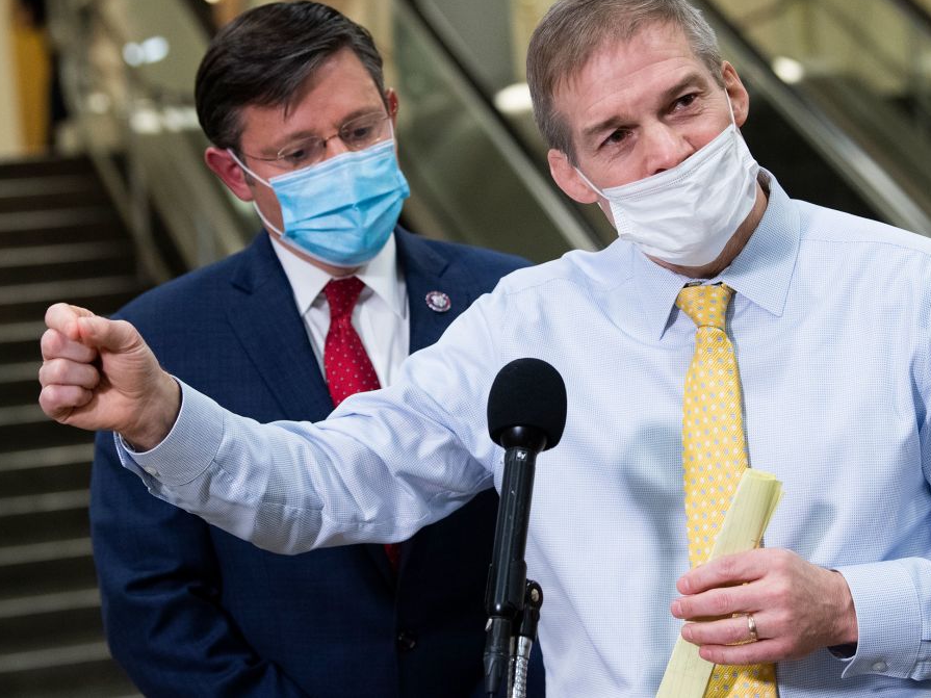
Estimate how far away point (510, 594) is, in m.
1.54
